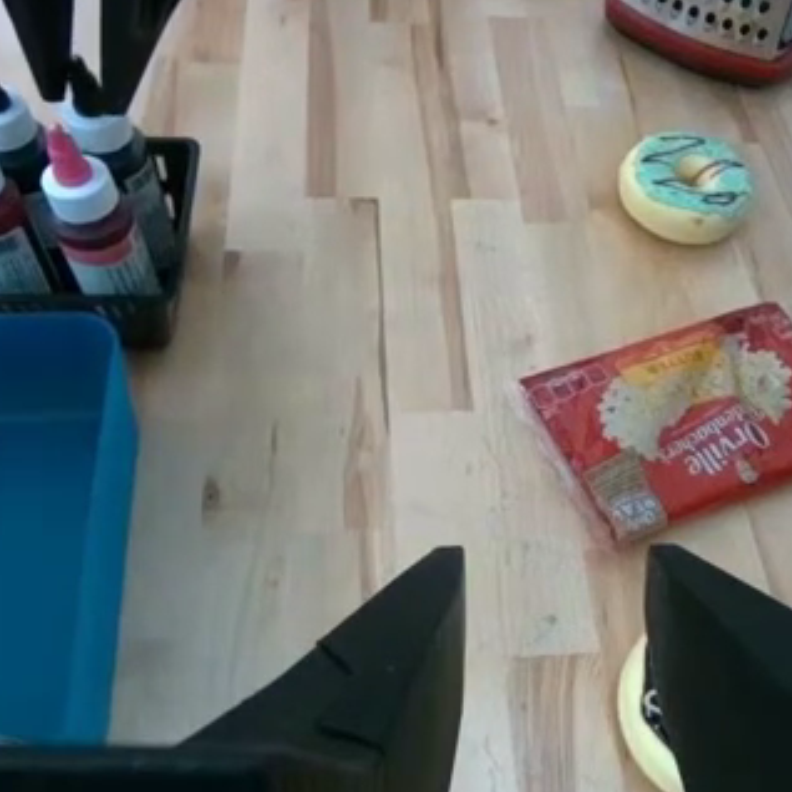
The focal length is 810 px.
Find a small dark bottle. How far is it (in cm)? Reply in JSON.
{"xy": [108, 135], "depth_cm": 35.8}
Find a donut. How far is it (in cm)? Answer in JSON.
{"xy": [683, 173], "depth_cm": 49.3}
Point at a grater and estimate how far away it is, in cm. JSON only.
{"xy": [726, 26], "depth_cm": 56.1}
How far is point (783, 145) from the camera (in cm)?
56.0
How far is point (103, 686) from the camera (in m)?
0.31
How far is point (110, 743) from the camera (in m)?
0.32
